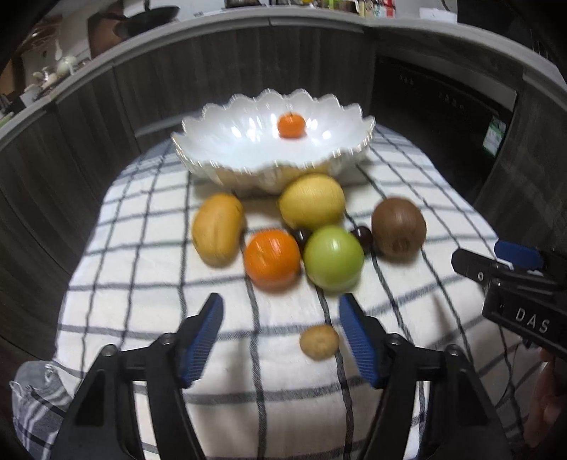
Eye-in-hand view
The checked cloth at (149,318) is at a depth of 158 millimeters.
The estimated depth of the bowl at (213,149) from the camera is 311 millimeters.
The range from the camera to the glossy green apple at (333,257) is 150 millimeters.
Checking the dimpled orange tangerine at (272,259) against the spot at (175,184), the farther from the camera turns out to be the spot at (175,184).
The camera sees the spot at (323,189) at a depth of 186 millimeters.
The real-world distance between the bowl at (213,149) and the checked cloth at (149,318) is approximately 263 millimeters.
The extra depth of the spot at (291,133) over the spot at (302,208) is 141 millimeters.
